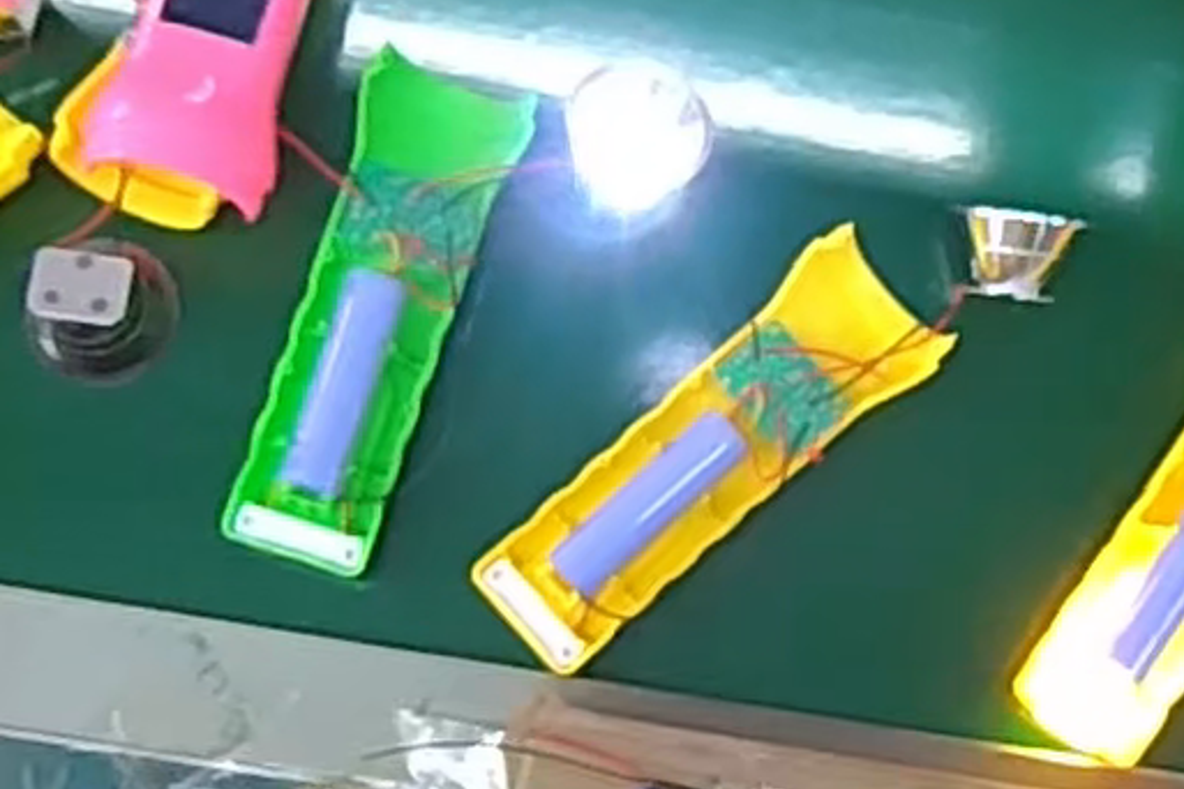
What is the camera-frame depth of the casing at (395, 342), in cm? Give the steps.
Opposite edges: (458, 78), (301, 565)
Actual span across the line of sight ≈ 15.1 cm
Apparent span = √((458 - 301)² + (565 - 78)²) = 512 px
Focal length ≈ 1540 px
Depth = focal length × actual span / apparent span = 1540 × 15.1 / 512 = 45.4 cm
